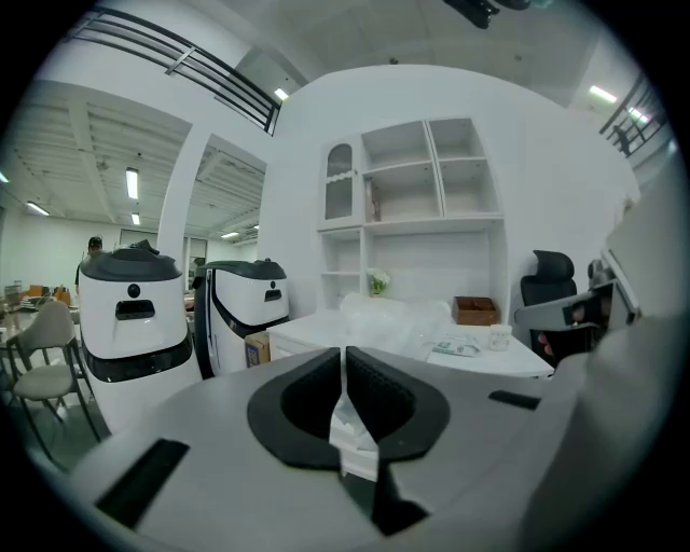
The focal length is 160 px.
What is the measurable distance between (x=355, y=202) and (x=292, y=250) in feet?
2.476

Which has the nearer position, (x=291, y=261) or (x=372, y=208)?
(x=372, y=208)

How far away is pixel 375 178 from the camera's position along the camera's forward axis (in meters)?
0.878

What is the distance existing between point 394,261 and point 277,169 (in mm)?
1578

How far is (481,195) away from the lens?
71.2 centimetres

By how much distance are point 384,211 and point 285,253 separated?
919 millimetres

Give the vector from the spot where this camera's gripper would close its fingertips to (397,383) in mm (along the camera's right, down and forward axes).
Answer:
(16, -3, -47)

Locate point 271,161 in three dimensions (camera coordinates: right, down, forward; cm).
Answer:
(-86.2, -133.1, 161.3)

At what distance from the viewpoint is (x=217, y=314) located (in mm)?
842

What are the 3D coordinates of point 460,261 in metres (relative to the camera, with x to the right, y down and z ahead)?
(0.674, -0.066, 0.815)

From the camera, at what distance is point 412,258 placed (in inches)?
37.00

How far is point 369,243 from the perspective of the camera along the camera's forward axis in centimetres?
91.5

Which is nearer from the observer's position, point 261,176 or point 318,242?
point 318,242

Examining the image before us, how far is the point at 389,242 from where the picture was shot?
100.3 cm

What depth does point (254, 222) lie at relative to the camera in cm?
374.7

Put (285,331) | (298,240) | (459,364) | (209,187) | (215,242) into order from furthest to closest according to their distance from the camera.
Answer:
(215,242) → (209,187) → (298,240) → (285,331) → (459,364)

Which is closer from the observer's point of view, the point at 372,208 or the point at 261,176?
the point at 372,208

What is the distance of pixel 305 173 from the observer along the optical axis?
1.317 meters

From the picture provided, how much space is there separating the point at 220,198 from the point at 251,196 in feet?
2.220

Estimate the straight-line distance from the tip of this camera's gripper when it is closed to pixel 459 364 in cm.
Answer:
43.6

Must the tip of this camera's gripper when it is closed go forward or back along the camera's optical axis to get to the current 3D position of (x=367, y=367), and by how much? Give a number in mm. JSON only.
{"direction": "back", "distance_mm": 27}

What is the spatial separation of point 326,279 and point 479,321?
856mm

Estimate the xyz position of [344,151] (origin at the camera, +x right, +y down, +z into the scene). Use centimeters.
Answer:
(0.5, -77.1, 88.9)

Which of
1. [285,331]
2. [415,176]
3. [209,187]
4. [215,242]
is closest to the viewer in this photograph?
[285,331]

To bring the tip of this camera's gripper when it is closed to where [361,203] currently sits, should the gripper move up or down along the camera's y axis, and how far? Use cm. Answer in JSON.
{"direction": "up", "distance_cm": 42.8}

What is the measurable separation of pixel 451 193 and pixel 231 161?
94.33 inches

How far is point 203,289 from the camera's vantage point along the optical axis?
897mm
